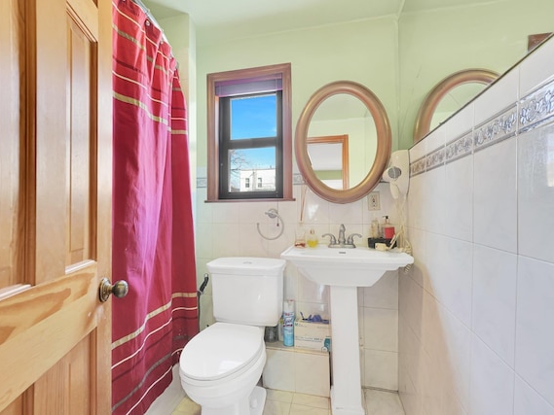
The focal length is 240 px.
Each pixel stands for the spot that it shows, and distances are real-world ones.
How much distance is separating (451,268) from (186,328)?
1.34m

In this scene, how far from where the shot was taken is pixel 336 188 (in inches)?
60.5

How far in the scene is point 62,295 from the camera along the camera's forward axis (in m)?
0.46

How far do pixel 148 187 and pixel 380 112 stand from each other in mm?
1364

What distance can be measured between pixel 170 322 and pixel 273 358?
660mm

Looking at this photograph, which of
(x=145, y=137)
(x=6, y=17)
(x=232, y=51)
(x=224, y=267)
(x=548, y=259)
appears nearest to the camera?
(x=6, y=17)

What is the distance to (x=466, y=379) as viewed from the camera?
0.77 meters

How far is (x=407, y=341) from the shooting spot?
1.34 m

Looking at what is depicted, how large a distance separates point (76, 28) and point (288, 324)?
159 centimetres

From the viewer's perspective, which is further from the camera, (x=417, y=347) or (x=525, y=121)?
(x=417, y=347)

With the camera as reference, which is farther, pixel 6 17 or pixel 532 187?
pixel 532 187

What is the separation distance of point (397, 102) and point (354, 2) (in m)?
0.64

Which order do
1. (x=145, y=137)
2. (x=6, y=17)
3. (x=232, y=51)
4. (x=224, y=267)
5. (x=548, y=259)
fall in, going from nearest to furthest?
(x=6, y=17) → (x=548, y=259) → (x=145, y=137) → (x=224, y=267) → (x=232, y=51)

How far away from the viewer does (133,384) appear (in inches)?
38.1

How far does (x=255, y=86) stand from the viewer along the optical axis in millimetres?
1721

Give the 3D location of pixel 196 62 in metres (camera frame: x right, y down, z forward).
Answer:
(-0.59, -1.05, 1.72)

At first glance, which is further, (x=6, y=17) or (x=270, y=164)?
(x=270, y=164)

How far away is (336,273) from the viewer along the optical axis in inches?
47.6

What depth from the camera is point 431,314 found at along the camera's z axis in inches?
40.7

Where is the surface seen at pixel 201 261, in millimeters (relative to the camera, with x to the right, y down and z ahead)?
(-550, 391, 1706)

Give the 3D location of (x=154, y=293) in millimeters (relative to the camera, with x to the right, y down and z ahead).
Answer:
(-605, 420, 1156)

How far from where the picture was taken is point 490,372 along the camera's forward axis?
658 millimetres

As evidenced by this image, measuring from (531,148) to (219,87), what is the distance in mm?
1711
